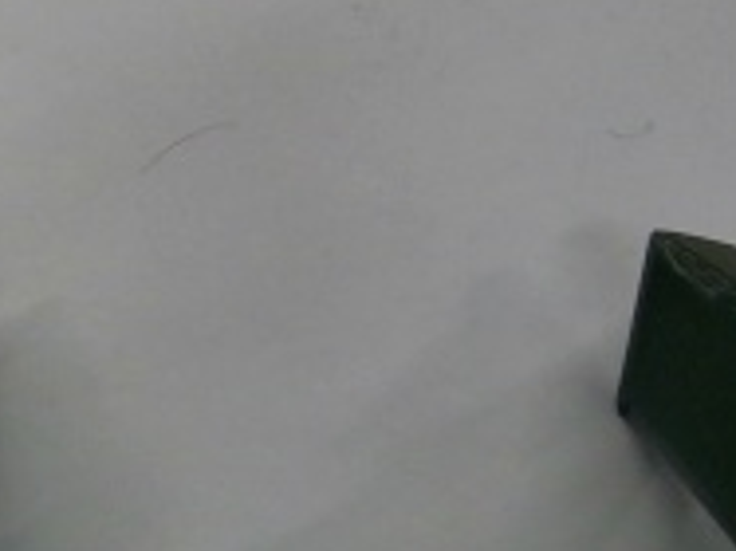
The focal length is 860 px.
sensor-to-surface at [356, 257] distance	11.4 cm.
the surface at [261, 131] range from camera	12.1 cm.
true distance the surface at [120, 155] to the surface at [356, 257]	3.6 cm.
distance the surface at [442, 312] to the surface at [29, 61]	7.0 cm.
estimated 3D distance, the surface at [261, 131] to the surface at [671, 249]	5.8 cm.
the surface at [301, 273] camera distance	11.2 cm.
the surface at [671, 249] compared to the surface at [120, 155], nearer	The surface at [671, 249].
